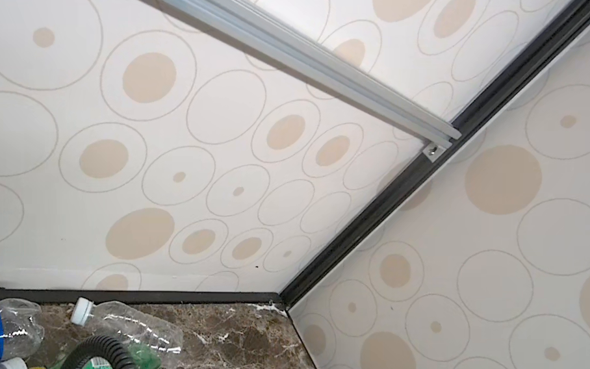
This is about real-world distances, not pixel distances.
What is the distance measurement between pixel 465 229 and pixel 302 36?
0.464m

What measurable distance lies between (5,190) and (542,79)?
77.9 cm

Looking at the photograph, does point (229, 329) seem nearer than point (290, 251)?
Yes

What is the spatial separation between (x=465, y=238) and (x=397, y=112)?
26.4cm

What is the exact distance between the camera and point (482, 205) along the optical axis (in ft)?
2.576

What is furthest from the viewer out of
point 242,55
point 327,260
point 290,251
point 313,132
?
point 327,260

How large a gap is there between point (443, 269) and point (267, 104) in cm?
43.8

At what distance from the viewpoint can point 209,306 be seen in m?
0.746

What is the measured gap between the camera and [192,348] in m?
0.653

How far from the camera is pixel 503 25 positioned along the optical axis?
0.691m

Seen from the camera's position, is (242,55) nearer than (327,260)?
Yes

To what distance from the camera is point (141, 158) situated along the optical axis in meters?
0.514

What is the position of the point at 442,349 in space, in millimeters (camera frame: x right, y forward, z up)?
(237, 782, -261)

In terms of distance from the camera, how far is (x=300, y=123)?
61.7cm

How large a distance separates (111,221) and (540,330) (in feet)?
2.081

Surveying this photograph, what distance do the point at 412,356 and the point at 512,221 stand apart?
10.46 inches

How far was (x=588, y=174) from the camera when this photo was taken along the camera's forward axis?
0.711m

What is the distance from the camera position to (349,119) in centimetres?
66.4

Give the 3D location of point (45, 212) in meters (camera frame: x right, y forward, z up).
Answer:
(-0.308, 0.488, -0.032)

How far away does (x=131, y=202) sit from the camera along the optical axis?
1.820 ft

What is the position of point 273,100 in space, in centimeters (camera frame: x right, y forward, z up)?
(-3.2, 56.1, 9.8)

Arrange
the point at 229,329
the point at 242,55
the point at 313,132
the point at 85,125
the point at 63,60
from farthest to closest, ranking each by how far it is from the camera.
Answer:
the point at 229,329
the point at 313,132
the point at 242,55
the point at 85,125
the point at 63,60

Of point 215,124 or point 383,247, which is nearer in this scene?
point 215,124
